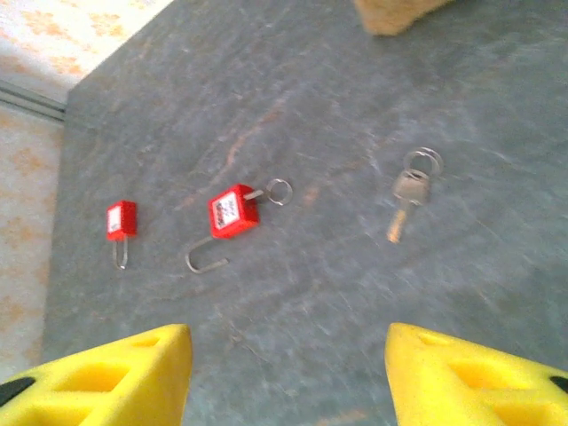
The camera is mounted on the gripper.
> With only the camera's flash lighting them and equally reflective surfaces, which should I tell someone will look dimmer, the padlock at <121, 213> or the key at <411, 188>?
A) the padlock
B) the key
A
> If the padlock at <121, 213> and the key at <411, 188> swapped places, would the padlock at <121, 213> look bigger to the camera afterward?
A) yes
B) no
A
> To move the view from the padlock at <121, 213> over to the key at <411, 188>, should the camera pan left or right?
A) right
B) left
A
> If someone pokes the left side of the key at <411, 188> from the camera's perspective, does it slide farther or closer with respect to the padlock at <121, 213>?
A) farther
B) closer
A
